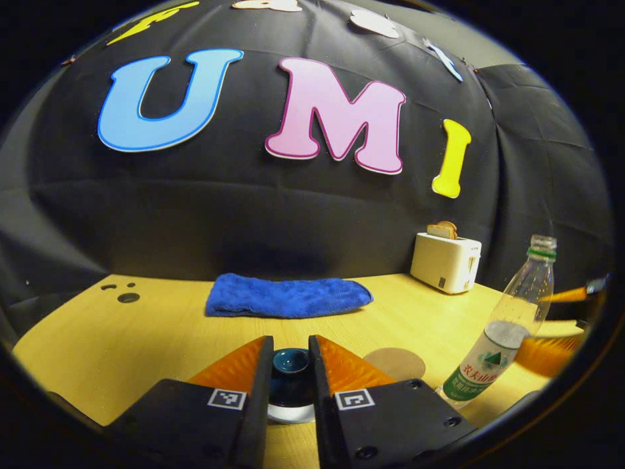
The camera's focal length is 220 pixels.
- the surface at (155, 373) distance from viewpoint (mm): 160
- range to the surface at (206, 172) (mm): 384
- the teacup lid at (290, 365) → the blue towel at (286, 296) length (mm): 353
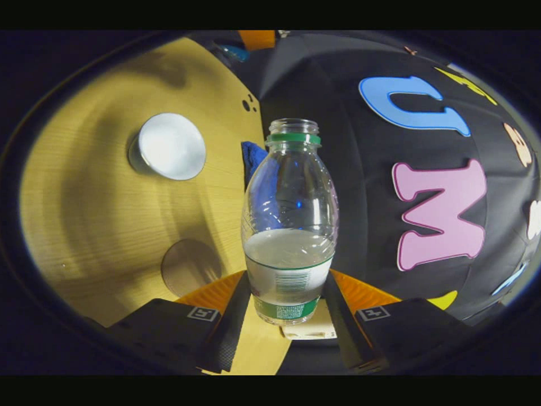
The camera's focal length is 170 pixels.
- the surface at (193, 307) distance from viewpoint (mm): 69
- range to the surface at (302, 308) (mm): 109
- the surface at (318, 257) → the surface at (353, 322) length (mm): 53
